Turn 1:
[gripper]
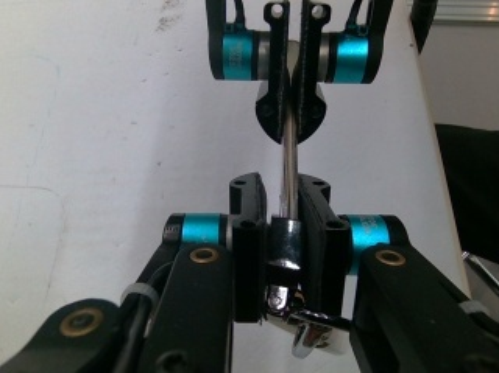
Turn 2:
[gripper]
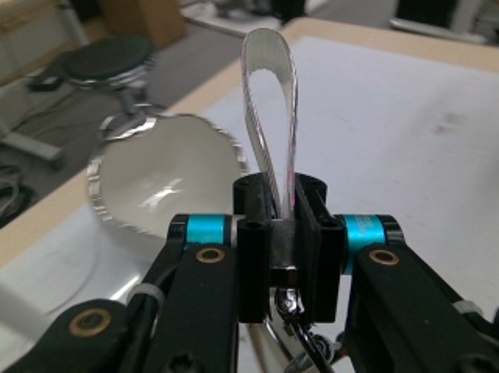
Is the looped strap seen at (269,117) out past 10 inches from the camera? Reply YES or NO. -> YES
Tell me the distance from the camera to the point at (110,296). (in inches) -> 11.6 inches
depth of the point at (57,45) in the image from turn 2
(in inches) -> 67.2 inches
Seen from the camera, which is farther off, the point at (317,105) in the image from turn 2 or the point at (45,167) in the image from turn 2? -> The point at (45,167) in the image from turn 2
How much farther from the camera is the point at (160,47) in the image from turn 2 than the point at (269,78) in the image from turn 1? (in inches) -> 83.7 inches
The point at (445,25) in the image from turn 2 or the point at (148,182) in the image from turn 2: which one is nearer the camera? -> The point at (148,182) in the image from turn 2
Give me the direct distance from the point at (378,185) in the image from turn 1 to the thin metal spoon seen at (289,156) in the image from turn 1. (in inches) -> 6.0 inches
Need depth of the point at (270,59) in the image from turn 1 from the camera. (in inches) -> 4.0 inches
